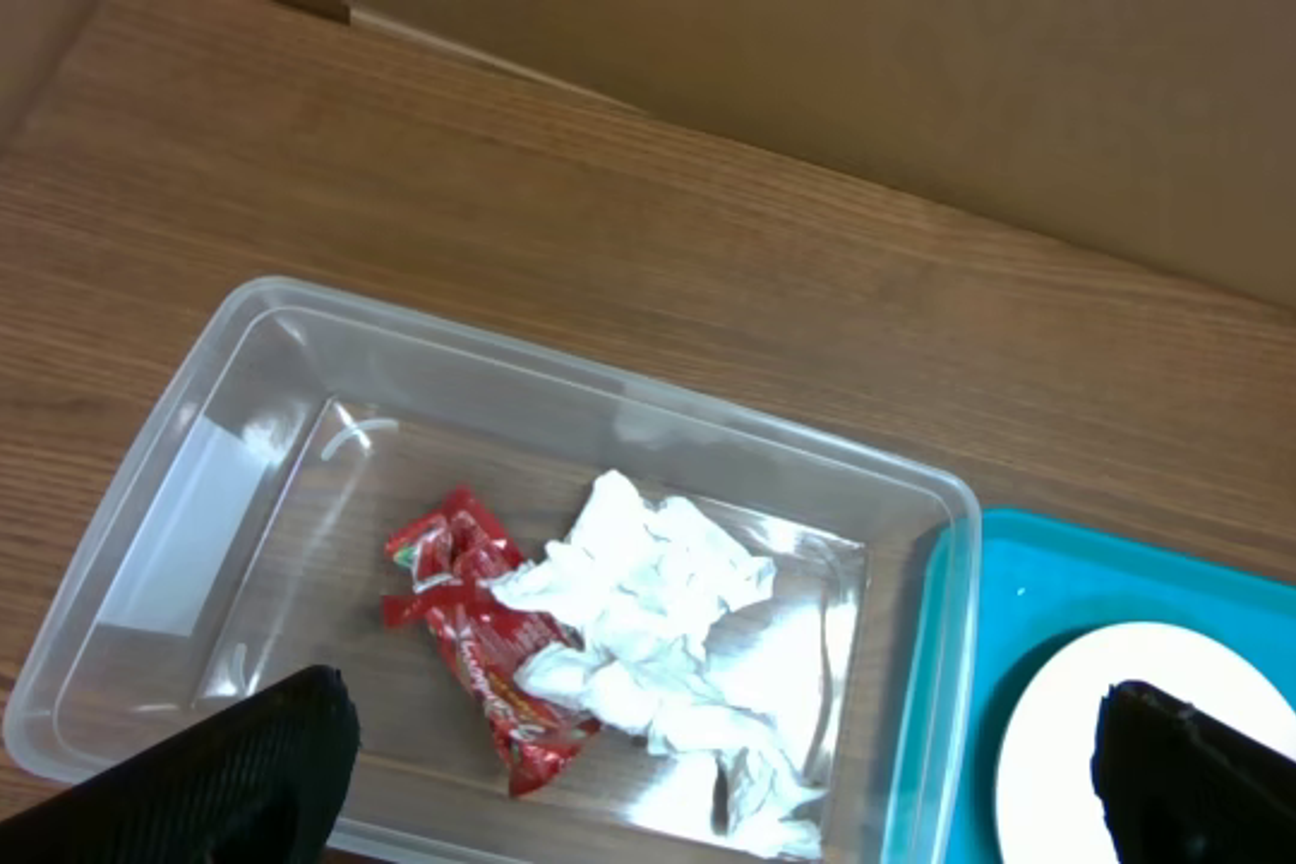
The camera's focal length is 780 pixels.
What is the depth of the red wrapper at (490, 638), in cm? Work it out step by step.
Real span ~ 12.5 cm
Edge pixels: (408, 526), (574, 753)
Apparent span = sqrt((574 - 408)**2 + (753 - 526)**2) = 281 px
Distance = focal length * real span / apparent span = 780 * 12.5 / 281 = 34.7 cm
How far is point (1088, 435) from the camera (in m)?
0.470
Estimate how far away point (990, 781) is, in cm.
38.9
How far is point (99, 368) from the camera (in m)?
0.381
